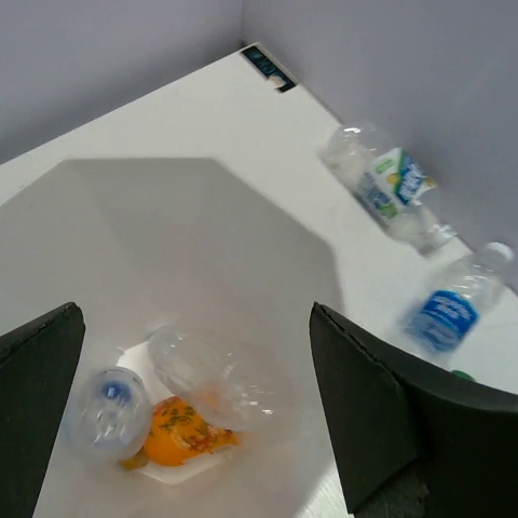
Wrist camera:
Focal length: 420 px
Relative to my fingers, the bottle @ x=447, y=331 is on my right.
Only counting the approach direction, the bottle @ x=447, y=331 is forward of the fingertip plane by fifteen centimetres.
